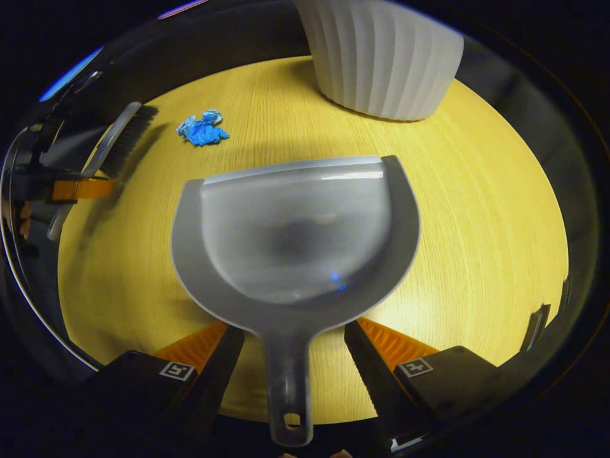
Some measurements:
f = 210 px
Q1. Estimate depth: the blue paper near (203, 130). No need to be exact. Use a full sentence.
A1. Along the camera's viewing axis, the blue paper near (203, 130) is 21 cm out.

Q2. camera to the grey dustpan near (293, 235) distance pls
No need to be exact. Use a full sentence.
A2. The estimated depth of the grey dustpan near (293, 235) from the camera is 17 cm.

Q3. Find the distance between pixel (418, 166) and the camera. No need to be exact. Use a full sentence.
A3. Pixel (418, 166) has a depth from the camera of 19 cm.

Q4. What distance separates pixel (367, 170) from the camera? No need to be exact. Use a full sentence.
A4. Pixel (367, 170) appears at a camera distance of 17 cm.

Q5. How far does the camera sit from pixel (251, 157)? No need to be exact. Use a full sentence.
A5. Along the camera's viewing axis, pixel (251, 157) is 20 cm out.

Q6. How much distance separates the camera from pixel (159, 334)? No need to be exact. Use a full sentence.
A6. Along the camera's viewing axis, pixel (159, 334) is 15 cm out.

